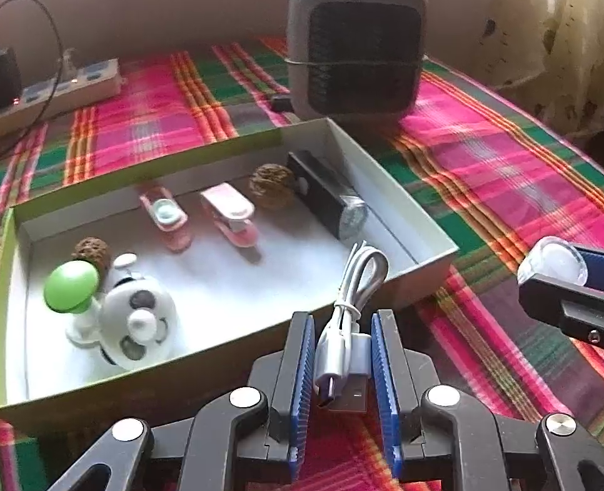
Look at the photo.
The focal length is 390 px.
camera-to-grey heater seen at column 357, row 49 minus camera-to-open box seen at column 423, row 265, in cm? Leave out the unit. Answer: 10
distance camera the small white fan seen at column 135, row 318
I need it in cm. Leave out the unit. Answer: 17
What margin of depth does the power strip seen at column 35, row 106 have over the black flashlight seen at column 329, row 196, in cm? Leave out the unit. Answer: 12
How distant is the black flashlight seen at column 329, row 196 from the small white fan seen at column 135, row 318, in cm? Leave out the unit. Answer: 13
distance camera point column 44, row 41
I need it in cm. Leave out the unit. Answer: 42
